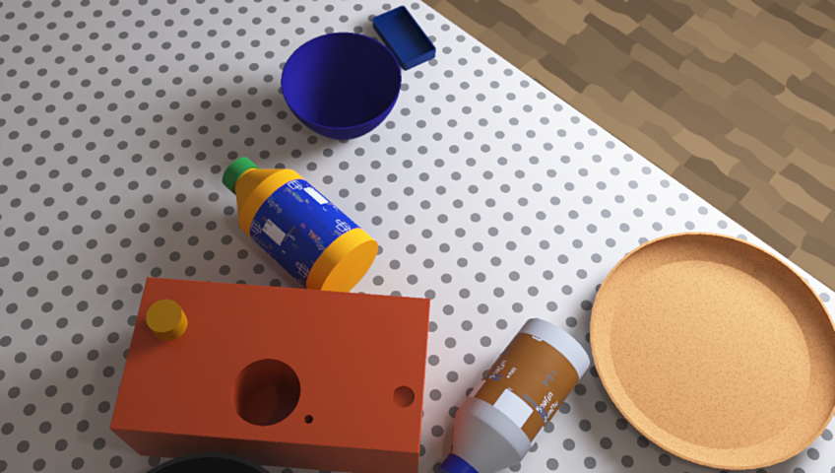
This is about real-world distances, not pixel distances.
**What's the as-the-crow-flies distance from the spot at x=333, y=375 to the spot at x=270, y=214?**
Approximately 15 centimetres.

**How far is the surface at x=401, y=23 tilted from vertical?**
Approximately 90 degrees.

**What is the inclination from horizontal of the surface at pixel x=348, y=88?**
Approximately 53 degrees.

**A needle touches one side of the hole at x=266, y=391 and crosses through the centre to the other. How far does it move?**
Approximately 5 centimetres.

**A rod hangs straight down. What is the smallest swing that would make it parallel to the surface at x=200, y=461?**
Approximately 3 degrees.

